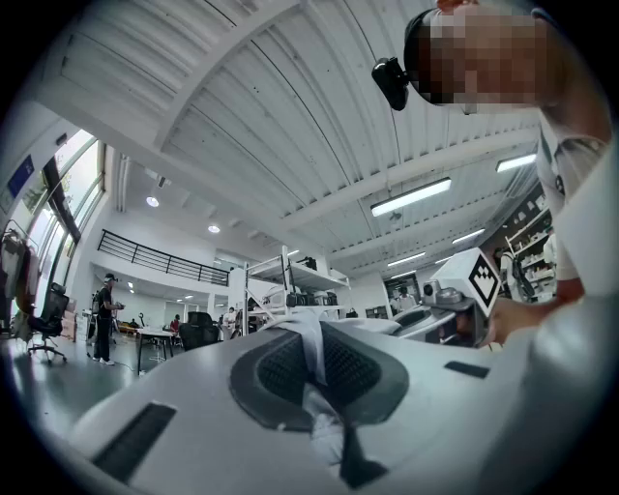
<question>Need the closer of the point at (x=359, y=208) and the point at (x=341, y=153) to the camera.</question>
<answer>the point at (x=341, y=153)</answer>
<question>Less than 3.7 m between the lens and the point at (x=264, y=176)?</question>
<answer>yes</answer>
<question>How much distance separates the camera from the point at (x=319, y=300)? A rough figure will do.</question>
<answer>2.0 m</answer>
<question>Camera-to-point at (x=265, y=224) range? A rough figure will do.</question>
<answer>2.1 m</answer>
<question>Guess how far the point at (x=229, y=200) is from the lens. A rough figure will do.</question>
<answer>1.6 m</answer>
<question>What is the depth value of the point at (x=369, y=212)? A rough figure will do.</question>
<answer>2.5 m</answer>
